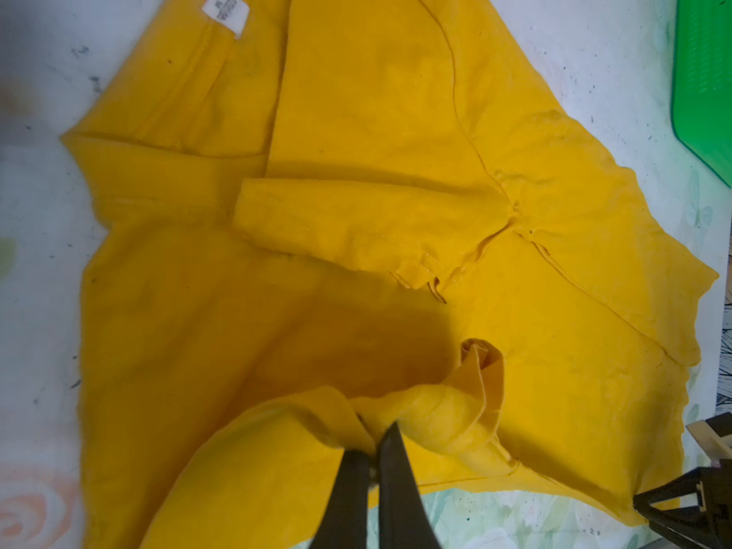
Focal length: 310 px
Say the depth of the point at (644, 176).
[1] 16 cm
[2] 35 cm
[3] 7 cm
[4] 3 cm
2
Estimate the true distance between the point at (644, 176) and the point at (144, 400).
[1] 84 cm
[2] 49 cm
2
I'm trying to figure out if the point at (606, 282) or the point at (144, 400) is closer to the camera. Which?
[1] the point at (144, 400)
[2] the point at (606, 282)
1
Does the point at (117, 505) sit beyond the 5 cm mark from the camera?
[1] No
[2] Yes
2
